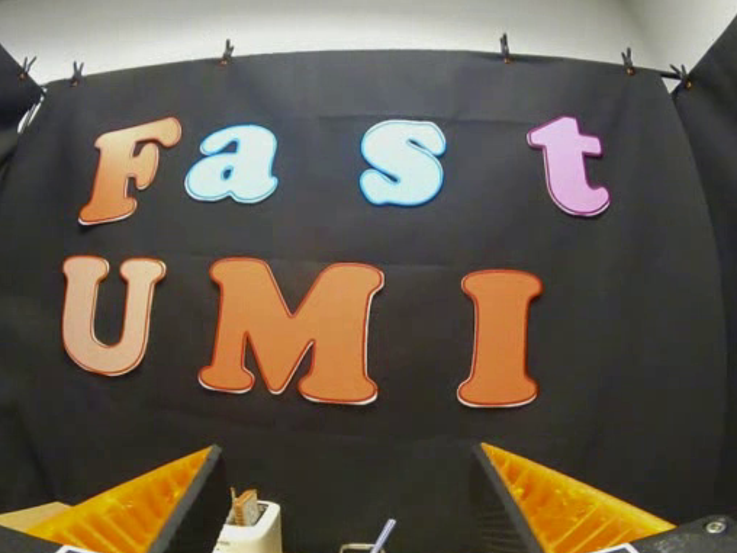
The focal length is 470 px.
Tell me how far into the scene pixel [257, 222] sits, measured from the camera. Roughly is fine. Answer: From the lens, pixel [257, 222] is about 104 centimetres away.
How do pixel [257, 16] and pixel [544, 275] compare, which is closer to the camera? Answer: Between pixel [257, 16] and pixel [544, 275], the one that comes first in depth is pixel [544, 275].
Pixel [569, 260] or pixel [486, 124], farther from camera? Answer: Comparing pixel [569, 260] with pixel [486, 124], the object at greater depth is pixel [486, 124].
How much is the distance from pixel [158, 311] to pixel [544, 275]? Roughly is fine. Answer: Between pixel [158, 311] and pixel [544, 275], the distance is 83 centimetres.
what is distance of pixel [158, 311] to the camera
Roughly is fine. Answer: The camera sees pixel [158, 311] at a depth of 98 centimetres.
